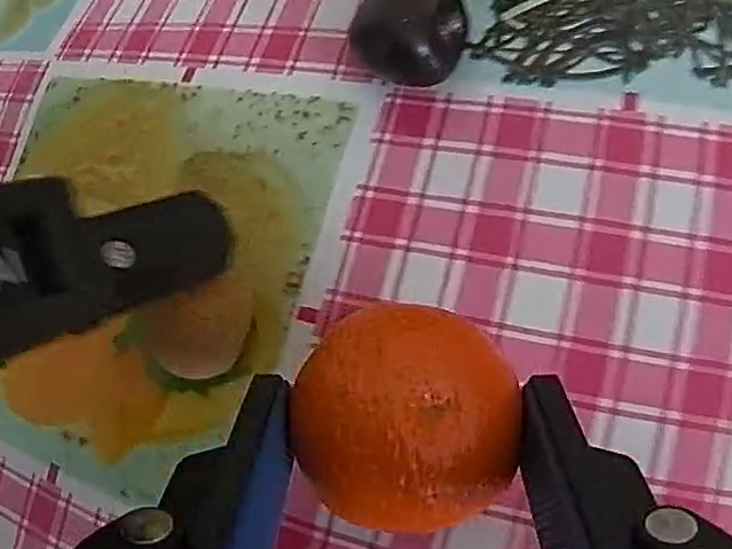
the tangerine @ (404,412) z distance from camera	4 inches
